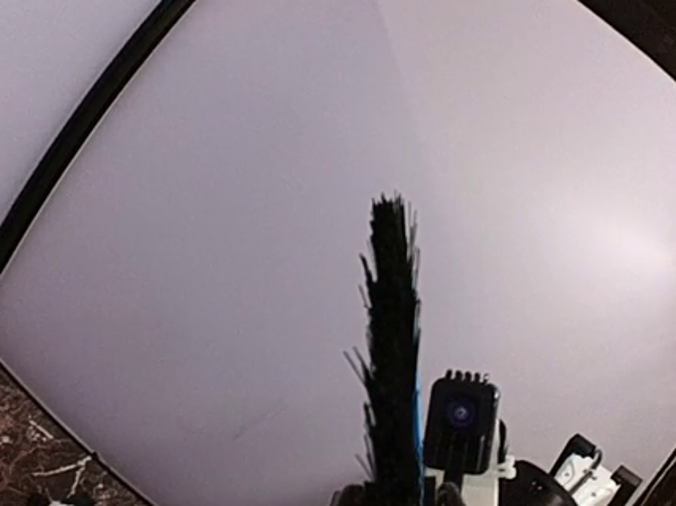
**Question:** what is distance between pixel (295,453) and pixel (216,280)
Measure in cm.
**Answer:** approx. 26.0 centimetres

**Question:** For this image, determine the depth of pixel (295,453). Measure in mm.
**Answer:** approx. 719 millimetres

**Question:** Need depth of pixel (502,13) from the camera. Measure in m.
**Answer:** approx. 0.708 metres

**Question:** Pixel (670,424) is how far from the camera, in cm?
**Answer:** approx. 67.9 centimetres

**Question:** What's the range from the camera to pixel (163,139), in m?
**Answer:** approx. 0.744 metres

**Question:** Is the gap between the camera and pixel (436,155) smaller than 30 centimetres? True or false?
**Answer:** false

